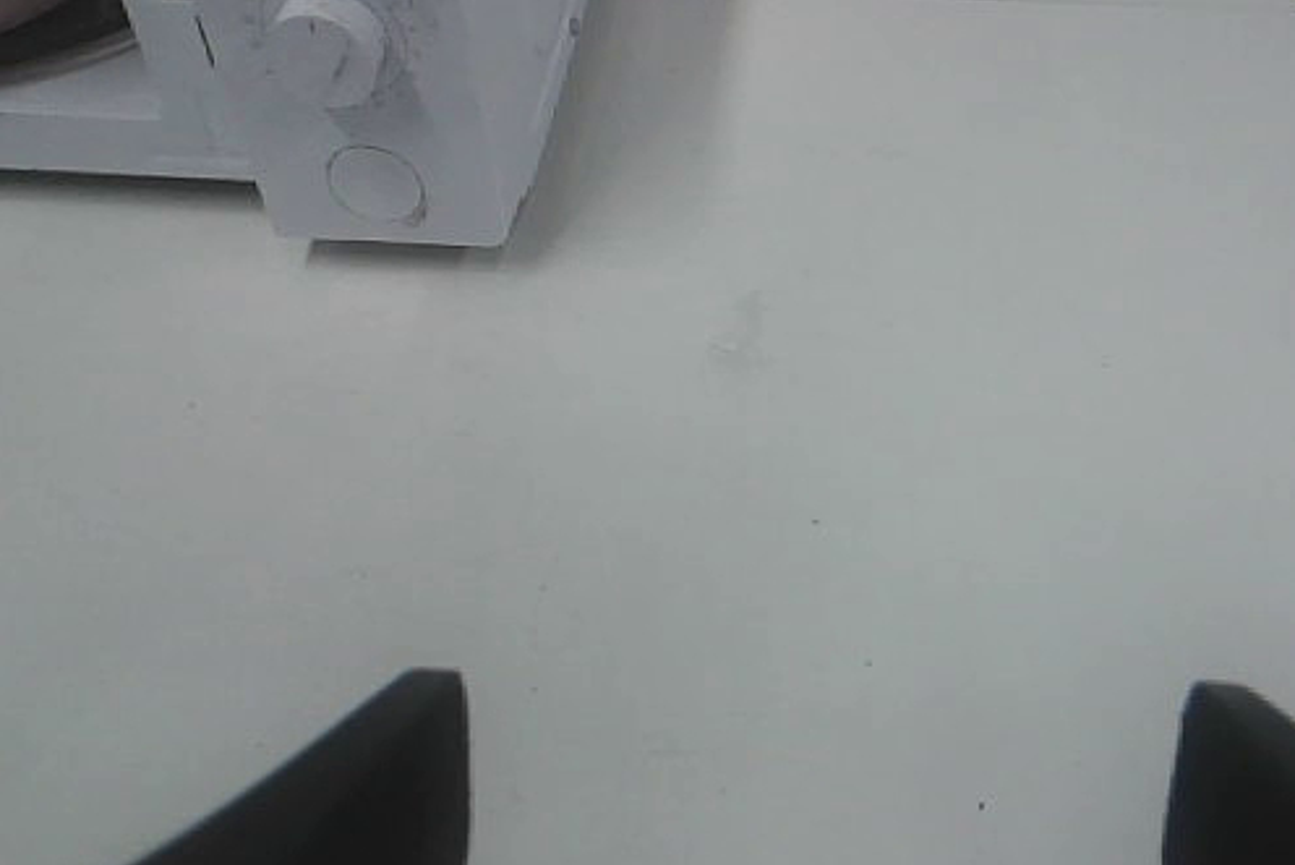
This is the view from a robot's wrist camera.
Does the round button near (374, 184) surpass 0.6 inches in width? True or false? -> True.
